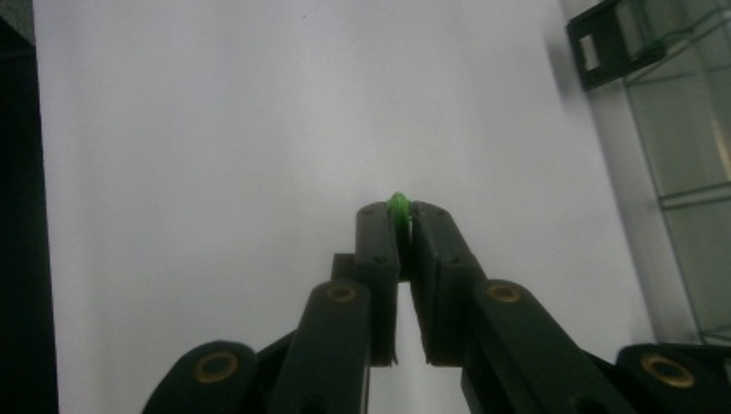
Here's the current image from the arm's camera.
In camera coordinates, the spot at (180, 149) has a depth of 14 cm.
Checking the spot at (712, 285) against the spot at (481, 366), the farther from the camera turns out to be the spot at (712, 285).
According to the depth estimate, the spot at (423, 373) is 13 cm from the camera.
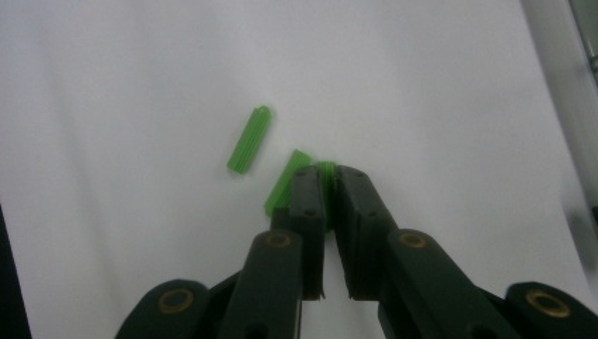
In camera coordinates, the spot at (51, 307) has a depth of 11 cm.
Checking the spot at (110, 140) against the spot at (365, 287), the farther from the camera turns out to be the spot at (110, 140).
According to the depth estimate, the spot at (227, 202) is 11 cm from the camera.
